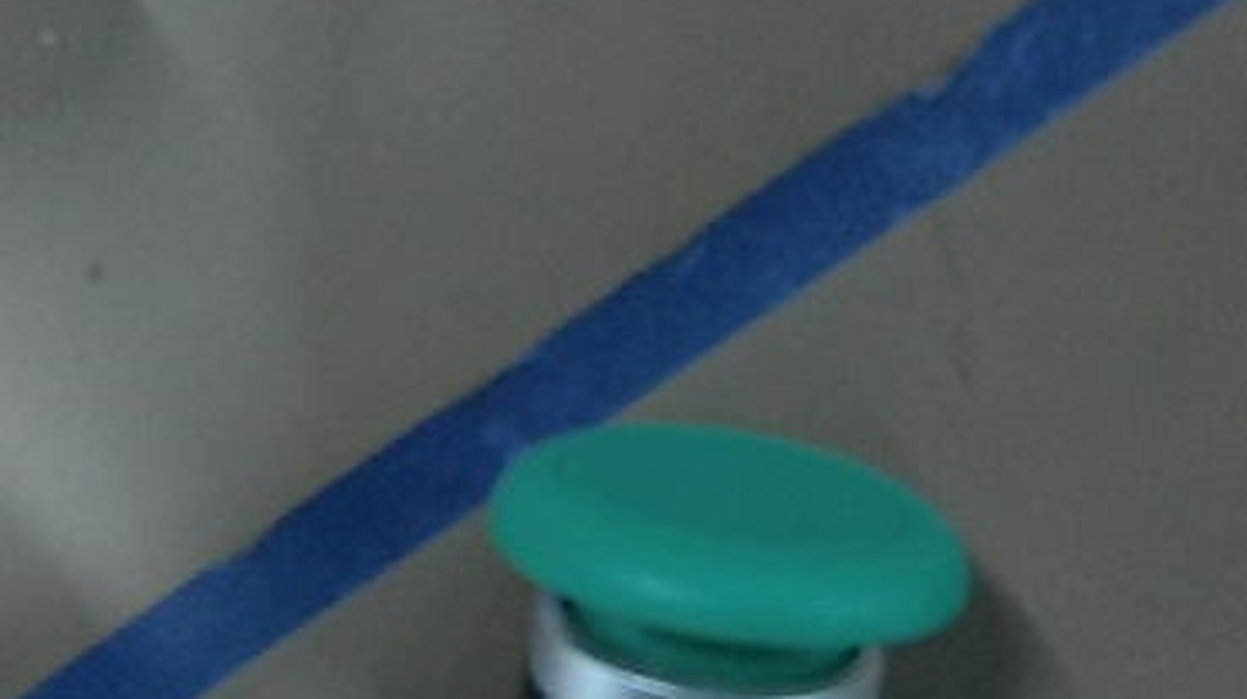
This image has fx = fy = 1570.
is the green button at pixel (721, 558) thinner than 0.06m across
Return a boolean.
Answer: True
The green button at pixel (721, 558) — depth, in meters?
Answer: 0.116m.
